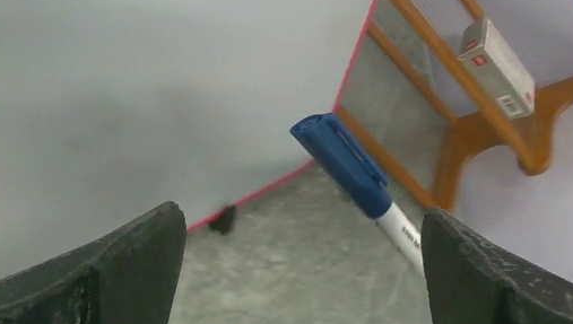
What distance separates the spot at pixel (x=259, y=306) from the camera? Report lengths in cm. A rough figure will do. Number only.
47

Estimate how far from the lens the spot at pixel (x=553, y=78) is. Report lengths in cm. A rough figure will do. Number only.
68

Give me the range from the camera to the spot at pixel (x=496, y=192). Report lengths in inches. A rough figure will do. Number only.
29

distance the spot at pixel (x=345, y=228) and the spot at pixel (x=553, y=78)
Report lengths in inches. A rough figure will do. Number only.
16

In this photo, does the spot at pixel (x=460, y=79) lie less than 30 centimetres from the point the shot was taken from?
No.

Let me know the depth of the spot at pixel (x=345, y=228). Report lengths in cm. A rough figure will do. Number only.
57

